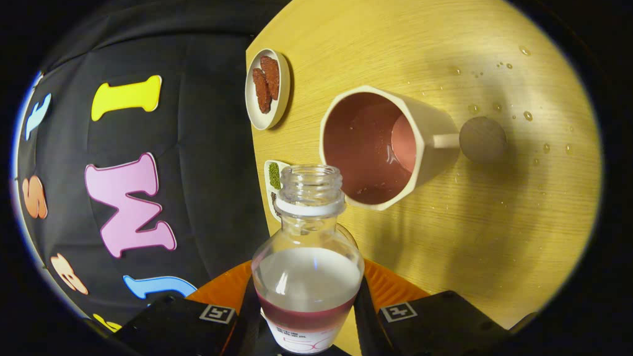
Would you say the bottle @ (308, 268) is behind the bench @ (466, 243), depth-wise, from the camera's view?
No
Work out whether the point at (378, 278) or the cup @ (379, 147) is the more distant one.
The cup @ (379, 147)
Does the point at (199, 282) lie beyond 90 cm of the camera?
No
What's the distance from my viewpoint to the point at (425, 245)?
19.7 cm
